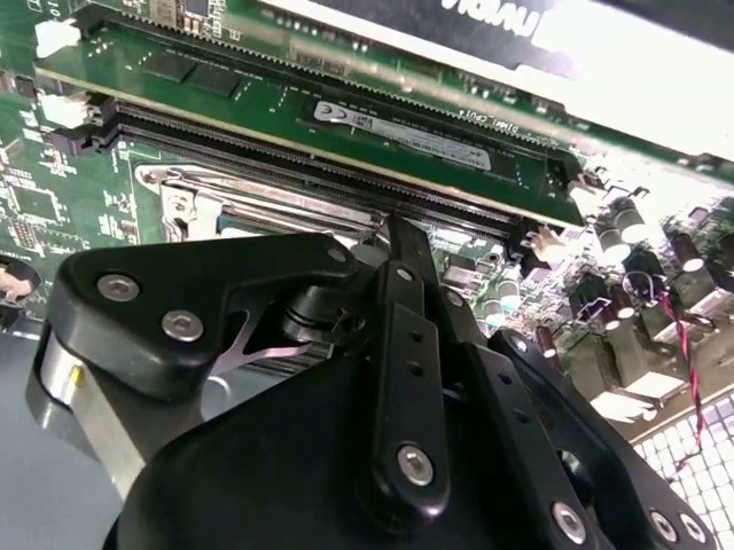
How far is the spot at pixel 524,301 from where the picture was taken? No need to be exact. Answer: 19 centimetres
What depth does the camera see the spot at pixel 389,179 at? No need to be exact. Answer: 14 centimetres
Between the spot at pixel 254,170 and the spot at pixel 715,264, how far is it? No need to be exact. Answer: 16 centimetres
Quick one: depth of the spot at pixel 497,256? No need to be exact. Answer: 17 centimetres
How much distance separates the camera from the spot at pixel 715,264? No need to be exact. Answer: 16 centimetres
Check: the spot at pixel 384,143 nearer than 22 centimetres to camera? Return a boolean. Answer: True
